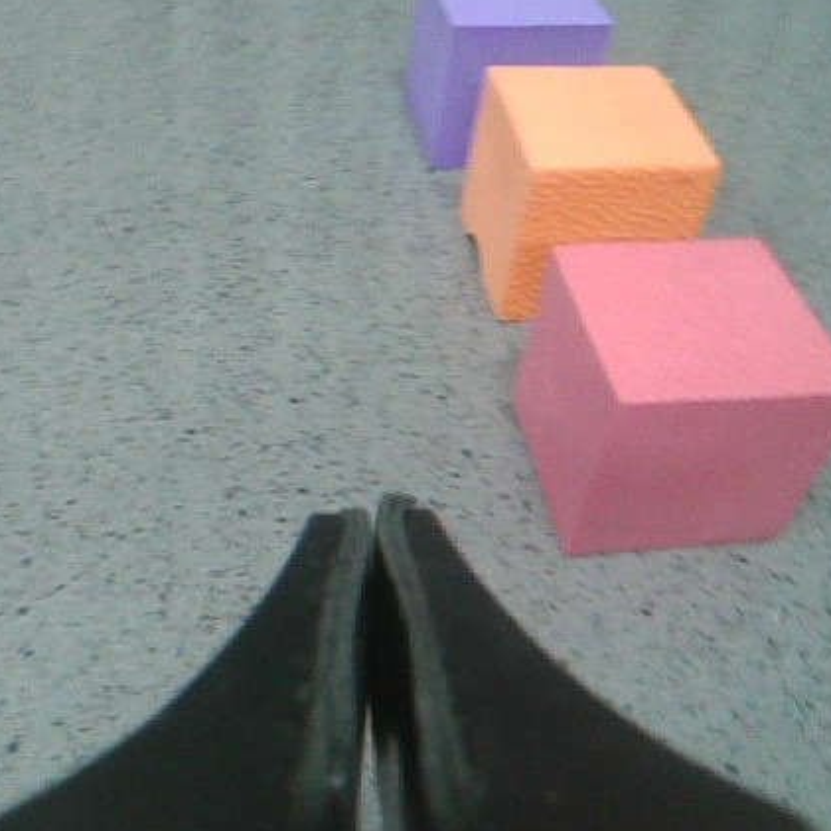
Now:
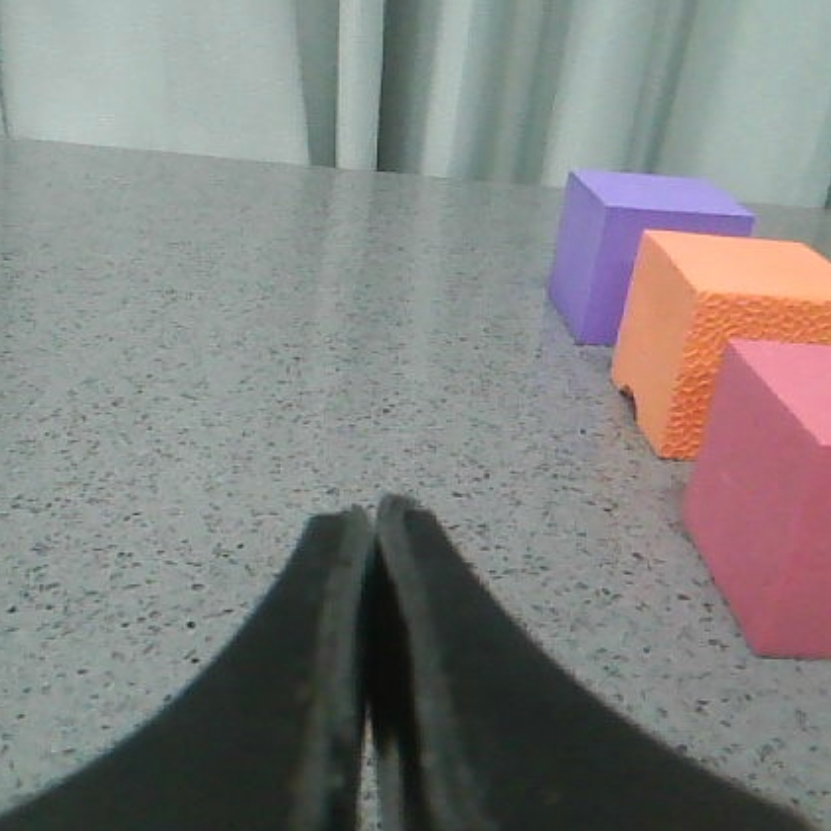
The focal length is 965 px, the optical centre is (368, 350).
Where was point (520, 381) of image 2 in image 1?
[367, 231]
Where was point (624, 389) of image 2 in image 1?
[471, 236]
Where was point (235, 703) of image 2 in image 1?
on the gripper
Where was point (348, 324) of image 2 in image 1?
[186, 169]
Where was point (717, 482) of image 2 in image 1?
[540, 384]
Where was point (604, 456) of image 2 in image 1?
[446, 327]
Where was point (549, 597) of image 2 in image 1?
hidden
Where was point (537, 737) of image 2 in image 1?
on the gripper
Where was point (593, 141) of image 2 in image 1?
out of view
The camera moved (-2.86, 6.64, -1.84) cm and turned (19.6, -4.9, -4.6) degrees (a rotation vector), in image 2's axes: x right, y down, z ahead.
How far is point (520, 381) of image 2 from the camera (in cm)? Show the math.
In image 1: (367, 231)
Lens distortion: small
With the camera's turn undone = (367, 231) rotated by (-19.6, 4.9, 4.6) degrees = (447, 569)
Parallax in y = 569 - 381 = 188 px
Pixels from centre = 569 - 350 = 219 px
Depth = (focal length × move down - pixels from centre × move ahead) / parallax = (965 × 6.64 - 219 × (-1.84)) / 188 = (6407.6 - (-402.96)) / 188 = 6810.56 / 188 = 36.2 cm
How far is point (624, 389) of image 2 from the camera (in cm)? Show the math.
In image 1: (471, 236)
Lens distortion: small
With the camera's turn undone = (471, 236) rotated by (-19.6, 4.9, 4.6) degrees = (555, 583)
Parallax in y = 583 - 389 = 194 px
Pixels from centre = 583 - 350 = 233 px
Depth = (focal length × move down - pixels from centre × move ahead) / parallax = (965 × 6.64 - 233 × (-1.84)) / 194 = (6407.6 - (-428.72)) / 194 = 6836.32 / 194 = 35.2 cm
